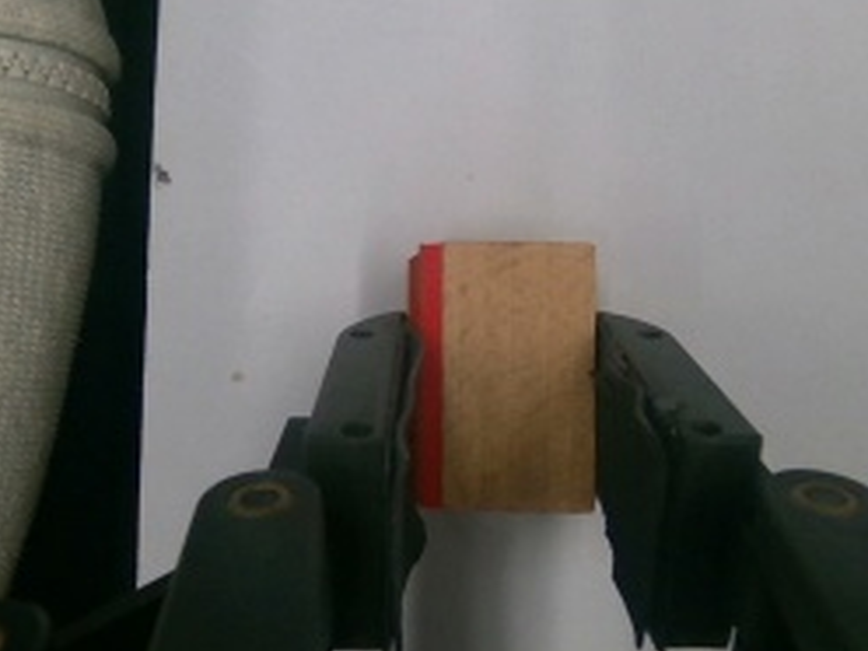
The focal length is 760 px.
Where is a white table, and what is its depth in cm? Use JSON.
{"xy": [778, 117], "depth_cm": 11.8}
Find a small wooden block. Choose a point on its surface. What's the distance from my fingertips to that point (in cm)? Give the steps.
Where the fingertips would meet: pixel (496, 369), depth ≈ 11.2 cm
Small wooden block: pixel (512, 376), depth ≈ 8.3 cm
Forward = object depth − fingertip depth = 8.3 − 11.2 = -2.9 cm
Right of the fingertips ≈ -0.1 cm
Down from the fingertips ≈ -0.1 cm
Distance = √(forward² + right² + down²) = √((-2.9)² + (-0.1)² + (-0.1)²) = 2.9 cm
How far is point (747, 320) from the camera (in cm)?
11.8
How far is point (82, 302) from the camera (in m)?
0.147
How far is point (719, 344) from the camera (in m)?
0.118
